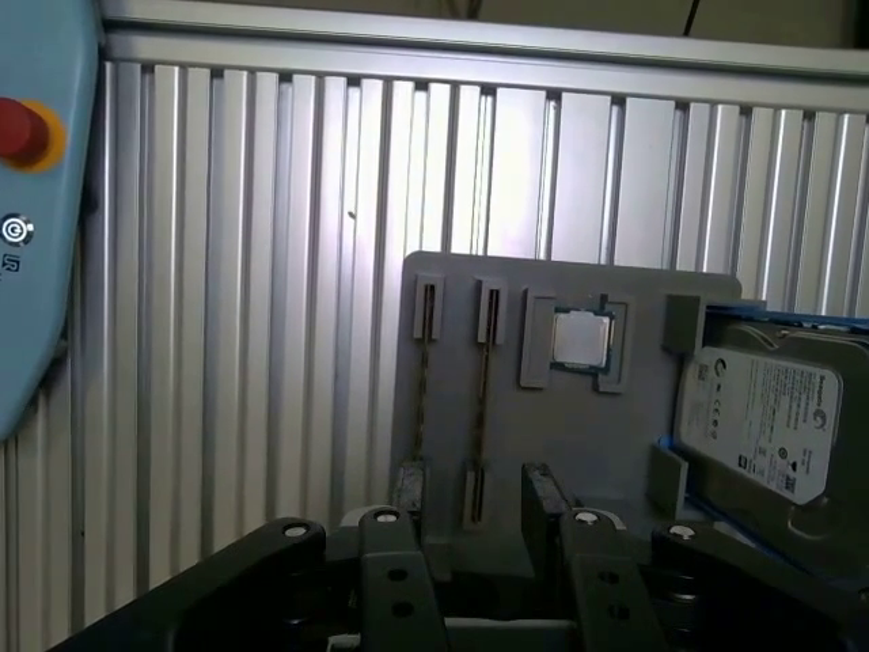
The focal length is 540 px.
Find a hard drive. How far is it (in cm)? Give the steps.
Position in the image: (767, 414)
Endpoints: (771, 317), (771, 548)
Size in pixels = 548 - 317 = 231 px
Actual size ≈ 10.5 cm
Distance from the camera = focal length · actual size / size in pixels = 540 · 10.5 / 231 = 24.5 cm
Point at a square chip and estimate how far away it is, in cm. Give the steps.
Position in the image: (587, 338)
Endpoints: (580, 369), (583, 310)
Size in pixels = √((583 - 580)² + (369 - 310)²) = 59 px
Actual size ≈ 3.5 cm
Distance from the camera = focal length · actual size / size in pixels = 540 · 3.5 / 59 = 32.0 cm
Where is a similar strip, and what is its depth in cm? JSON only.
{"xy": [422, 394], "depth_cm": 32.2}
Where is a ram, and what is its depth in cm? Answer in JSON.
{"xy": [478, 409], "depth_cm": 32.5}
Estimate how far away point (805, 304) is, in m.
0.34
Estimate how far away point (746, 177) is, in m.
0.33
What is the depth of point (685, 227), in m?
0.33
